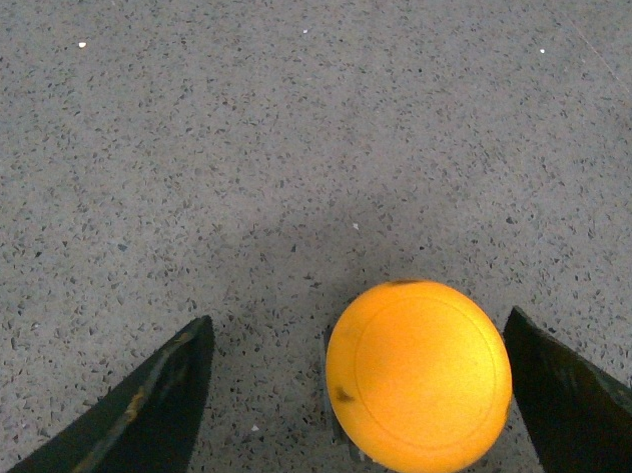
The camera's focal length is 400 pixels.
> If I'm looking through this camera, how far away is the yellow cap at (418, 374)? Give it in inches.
The yellow cap at (418, 374) lies at roughly 3.0 inches from the camera.
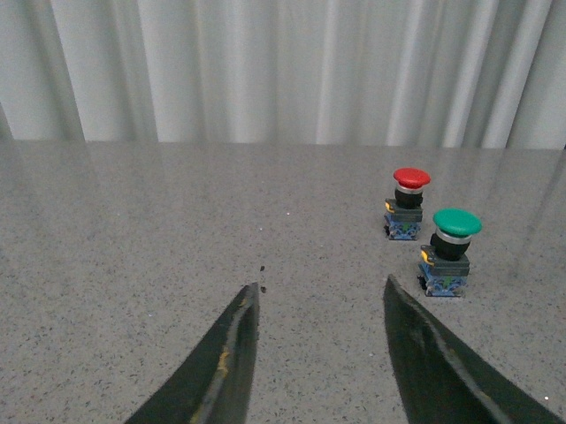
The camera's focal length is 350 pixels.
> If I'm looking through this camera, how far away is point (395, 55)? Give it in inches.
Point (395, 55) lies at roughly 24.6 inches from the camera.
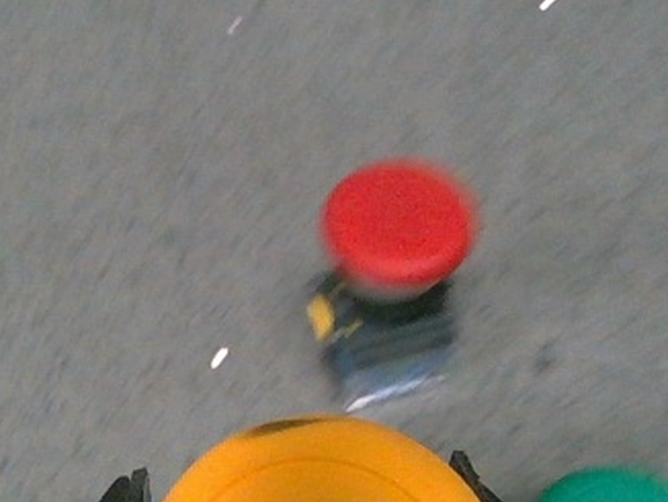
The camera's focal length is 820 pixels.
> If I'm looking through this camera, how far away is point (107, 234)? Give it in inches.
Point (107, 234) lies at roughly 11.7 inches from the camera.
